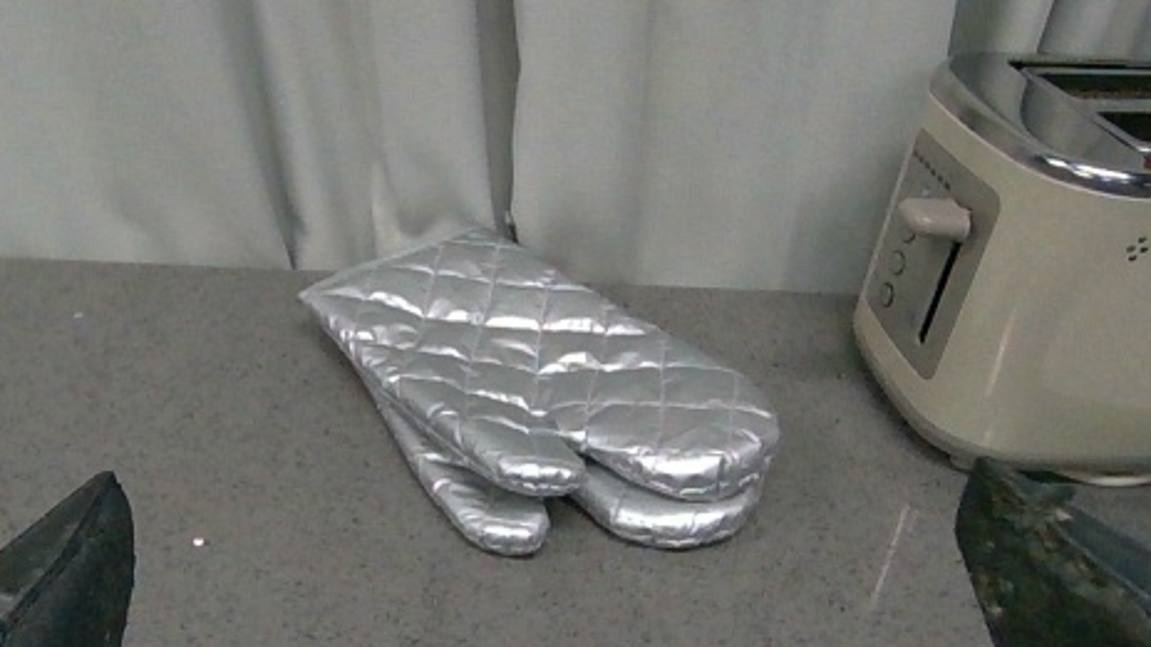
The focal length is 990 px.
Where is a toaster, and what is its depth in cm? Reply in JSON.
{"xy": [1045, 311], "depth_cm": 47.0}
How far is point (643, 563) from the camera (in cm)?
47.5
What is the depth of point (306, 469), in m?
0.525
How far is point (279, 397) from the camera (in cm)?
57.6
